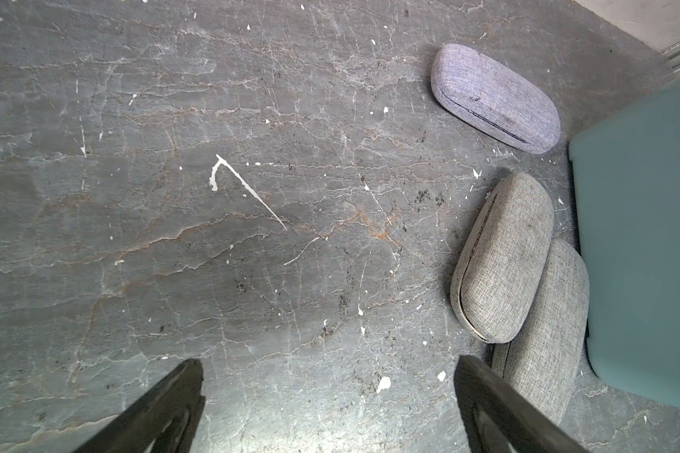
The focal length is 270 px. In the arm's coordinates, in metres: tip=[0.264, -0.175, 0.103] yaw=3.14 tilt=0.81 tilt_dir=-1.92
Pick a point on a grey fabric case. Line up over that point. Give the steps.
Grey fabric case: at (494, 100)
Going straight down, the gripper lands at: (284, 347)
Offset right in the image ≈ 0.183 m
Offset up in the image ≈ 0.200 m
Image right, in the arm's axes = (cos(yaw), sin(yaw)) = (cos(3.14), sin(3.14)) = (-1.000, 0.002)
Image up, in the arm's axes = (-sin(yaw), cos(yaw)) = (-0.002, -1.000)
Move = offset right · image right + offset up · image up = 0.183 · (-1.000, 0.002) + 0.200 · (-0.002, -1.000) = (-0.183, -0.200) m
Goal = tip + move = (0.264, -0.175) + (-0.183, -0.200) = (0.081, -0.375) m
Distance to move = √((-0.183)² + (-0.200)²) = 0.271 m
Already lined up (within 0.02 m)? 0.271 ≥ 0.02, so no
